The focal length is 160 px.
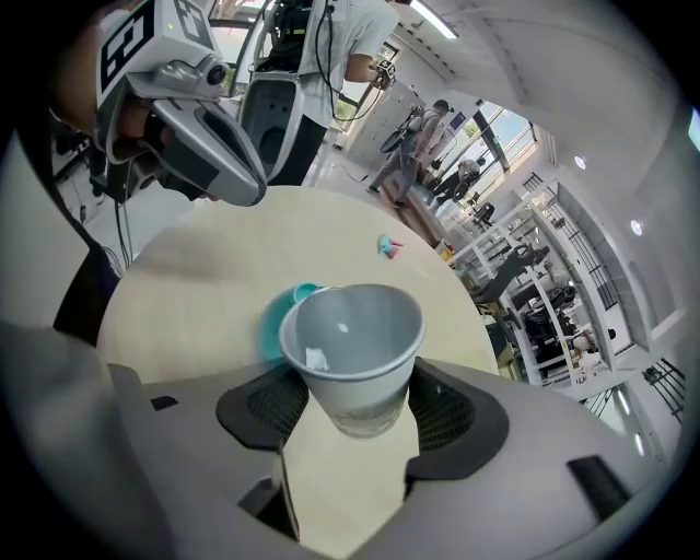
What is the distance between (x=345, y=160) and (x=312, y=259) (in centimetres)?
360.7

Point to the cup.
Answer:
[350, 345]

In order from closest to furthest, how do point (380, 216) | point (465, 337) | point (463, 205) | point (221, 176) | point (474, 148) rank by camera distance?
point (221, 176) → point (465, 337) → point (380, 216) → point (474, 148) → point (463, 205)

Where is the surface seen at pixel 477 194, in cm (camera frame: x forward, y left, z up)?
(526.5, -474.8, 334.6)

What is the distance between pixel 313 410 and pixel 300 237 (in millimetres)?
306

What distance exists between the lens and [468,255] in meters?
2.120

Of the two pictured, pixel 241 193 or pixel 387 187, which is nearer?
pixel 241 193

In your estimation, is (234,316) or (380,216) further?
(380,216)

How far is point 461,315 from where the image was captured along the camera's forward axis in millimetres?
497

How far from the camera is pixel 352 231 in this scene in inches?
16.99

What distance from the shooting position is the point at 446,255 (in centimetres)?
214.8

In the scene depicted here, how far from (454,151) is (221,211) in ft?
18.770

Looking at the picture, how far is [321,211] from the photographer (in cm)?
40.9

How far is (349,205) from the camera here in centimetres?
49.8

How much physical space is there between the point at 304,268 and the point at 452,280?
0.556m

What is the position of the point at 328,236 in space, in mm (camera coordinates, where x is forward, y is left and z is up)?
(374, 66, 98)

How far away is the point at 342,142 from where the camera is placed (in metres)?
3.088

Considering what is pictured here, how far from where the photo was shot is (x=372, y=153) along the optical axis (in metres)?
3.008
